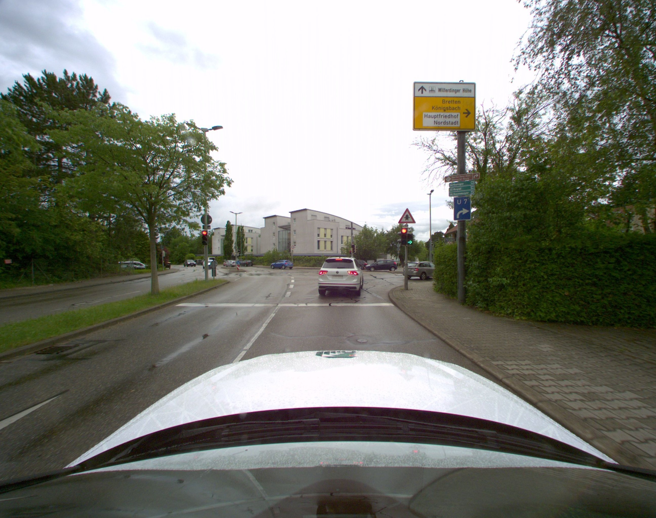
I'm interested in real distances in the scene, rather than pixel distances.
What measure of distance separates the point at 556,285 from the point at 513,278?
0.76 metres

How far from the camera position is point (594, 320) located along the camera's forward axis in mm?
5124

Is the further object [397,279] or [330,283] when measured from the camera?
[397,279]

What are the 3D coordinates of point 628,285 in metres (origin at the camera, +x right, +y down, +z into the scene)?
(5.88, 0.56, 4.88)

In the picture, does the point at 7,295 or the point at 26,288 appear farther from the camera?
the point at 26,288

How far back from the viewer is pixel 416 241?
2868 inches

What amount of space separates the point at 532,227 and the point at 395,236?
55.2 metres

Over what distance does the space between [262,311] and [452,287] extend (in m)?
6.83

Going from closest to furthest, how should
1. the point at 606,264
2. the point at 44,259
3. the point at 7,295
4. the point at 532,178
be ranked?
the point at 606,264 < the point at 532,178 < the point at 7,295 < the point at 44,259

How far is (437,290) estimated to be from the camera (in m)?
10.7

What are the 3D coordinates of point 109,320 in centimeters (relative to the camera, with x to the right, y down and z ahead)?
(-523, 146, 575)

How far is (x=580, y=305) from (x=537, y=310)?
76 cm

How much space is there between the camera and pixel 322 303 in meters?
8.55

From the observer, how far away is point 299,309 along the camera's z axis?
750 centimetres

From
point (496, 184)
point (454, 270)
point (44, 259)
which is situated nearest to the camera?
point (496, 184)

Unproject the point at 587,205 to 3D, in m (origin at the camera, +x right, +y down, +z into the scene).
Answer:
(5.17, -1.04, 4.98)

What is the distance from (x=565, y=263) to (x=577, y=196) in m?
1.40

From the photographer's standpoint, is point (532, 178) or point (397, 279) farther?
point (397, 279)

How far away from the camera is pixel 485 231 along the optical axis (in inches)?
289

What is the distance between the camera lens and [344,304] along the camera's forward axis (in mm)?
8552

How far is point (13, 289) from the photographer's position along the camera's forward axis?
13.2 metres

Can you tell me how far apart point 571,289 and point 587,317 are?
0.62m

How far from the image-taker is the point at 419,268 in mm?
19365
